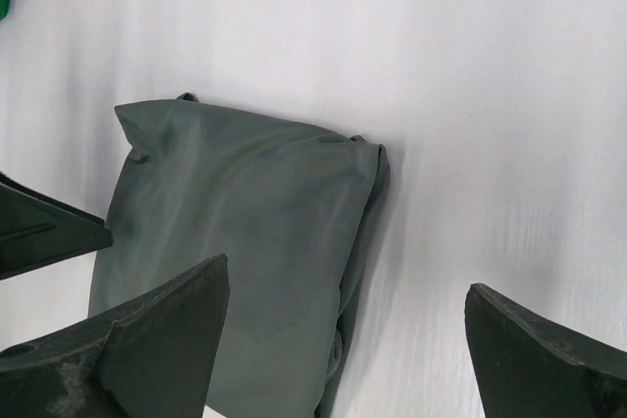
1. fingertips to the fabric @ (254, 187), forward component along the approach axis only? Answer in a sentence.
In the pointing direction, the distance still to close between the jaws and the fabric @ (254, 187) is 124 mm.
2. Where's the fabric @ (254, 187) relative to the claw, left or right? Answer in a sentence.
The side of the gripper that the fabric @ (254, 187) is on is the left.
